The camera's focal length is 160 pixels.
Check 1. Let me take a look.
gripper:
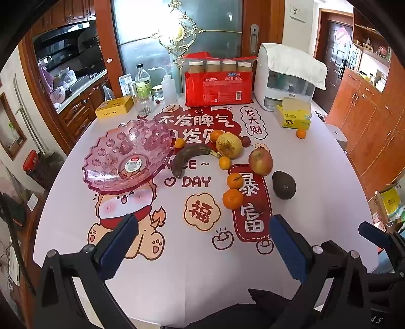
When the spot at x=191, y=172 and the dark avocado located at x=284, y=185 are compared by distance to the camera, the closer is the dark avocado located at x=284, y=185.
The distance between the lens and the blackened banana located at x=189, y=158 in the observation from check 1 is 430 mm.
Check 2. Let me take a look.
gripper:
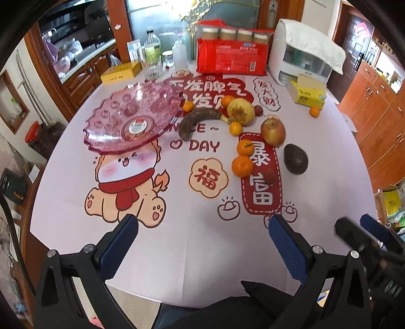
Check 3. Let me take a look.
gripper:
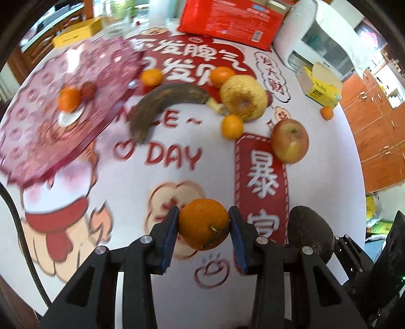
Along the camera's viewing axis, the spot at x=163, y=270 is 67 mm out.
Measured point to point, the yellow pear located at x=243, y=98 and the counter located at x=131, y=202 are 193 mm apart.
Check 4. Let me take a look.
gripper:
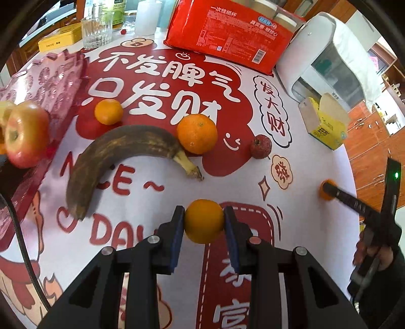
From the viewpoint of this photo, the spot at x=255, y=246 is 73 mm away.
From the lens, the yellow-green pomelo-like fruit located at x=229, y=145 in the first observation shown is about 392 mm away.
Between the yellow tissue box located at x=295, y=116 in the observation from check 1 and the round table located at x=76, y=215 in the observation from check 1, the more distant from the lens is the yellow tissue box.
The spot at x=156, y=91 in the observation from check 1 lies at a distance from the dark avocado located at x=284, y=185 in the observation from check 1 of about 661 mm.
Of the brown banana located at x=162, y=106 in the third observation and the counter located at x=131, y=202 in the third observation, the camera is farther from the brown banana.
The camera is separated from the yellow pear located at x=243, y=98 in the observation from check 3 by 185 mm.
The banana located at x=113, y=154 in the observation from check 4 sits 130 mm from the camera.
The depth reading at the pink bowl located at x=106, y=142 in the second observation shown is 342 mm.
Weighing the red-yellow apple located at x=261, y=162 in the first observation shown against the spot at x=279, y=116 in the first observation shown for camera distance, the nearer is the red-yellow apple located at x=261, y=162 in the first observation shown.
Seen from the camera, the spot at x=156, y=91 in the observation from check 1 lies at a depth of 645 mm.
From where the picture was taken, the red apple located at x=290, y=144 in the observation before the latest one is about 188 mm away.
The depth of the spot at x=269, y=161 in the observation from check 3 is 228 mm.
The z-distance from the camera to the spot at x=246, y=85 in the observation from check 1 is 559 mm.
